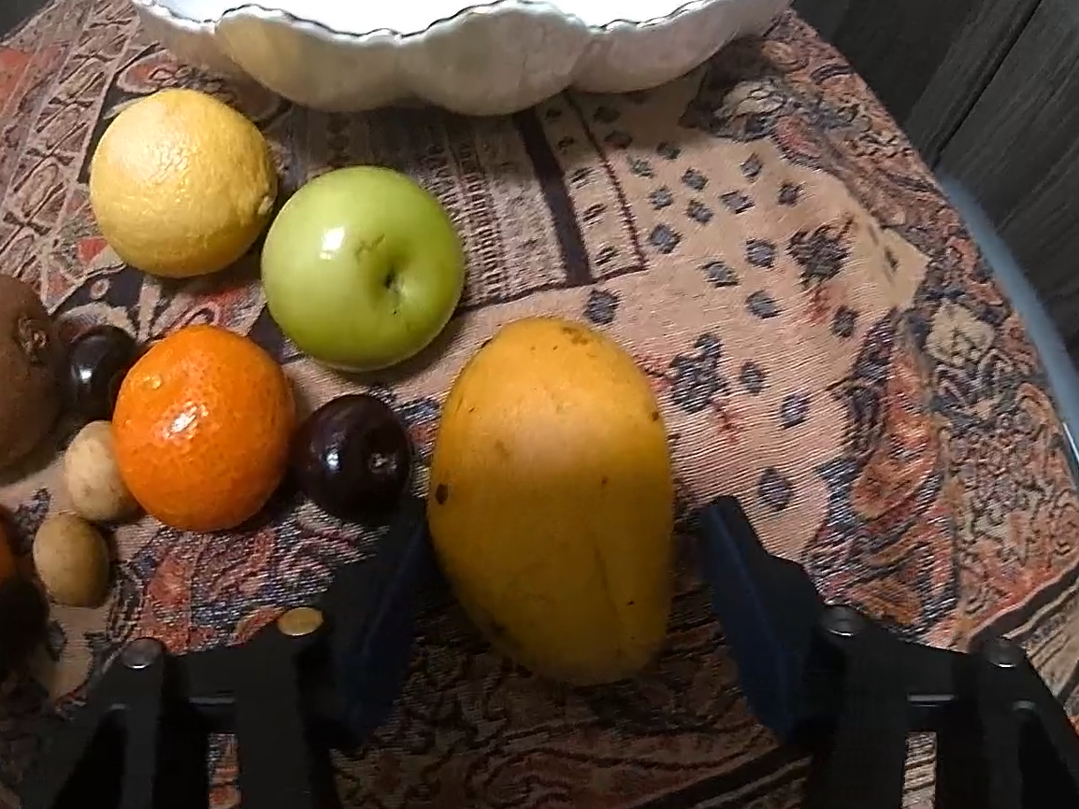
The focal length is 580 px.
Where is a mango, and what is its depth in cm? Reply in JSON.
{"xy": [553, 491], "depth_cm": 9.7}
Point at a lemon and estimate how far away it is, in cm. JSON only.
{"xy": [184, 171], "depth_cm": 11.7}
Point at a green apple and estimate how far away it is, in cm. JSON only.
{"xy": [361, 264], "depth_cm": 11.4}
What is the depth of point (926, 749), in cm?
8.9
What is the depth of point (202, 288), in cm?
15.0
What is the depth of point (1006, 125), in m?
0.233
